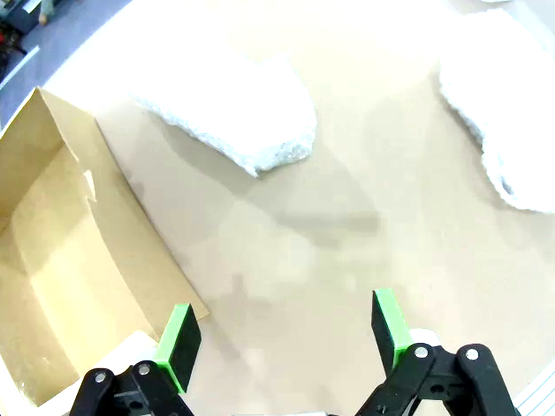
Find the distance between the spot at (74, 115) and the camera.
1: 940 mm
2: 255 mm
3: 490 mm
2

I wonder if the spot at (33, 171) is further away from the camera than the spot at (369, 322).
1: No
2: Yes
2

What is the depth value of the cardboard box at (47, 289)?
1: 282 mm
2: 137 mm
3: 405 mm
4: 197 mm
1

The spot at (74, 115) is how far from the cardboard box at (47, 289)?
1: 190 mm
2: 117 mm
1

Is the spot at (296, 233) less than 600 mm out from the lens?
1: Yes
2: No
1

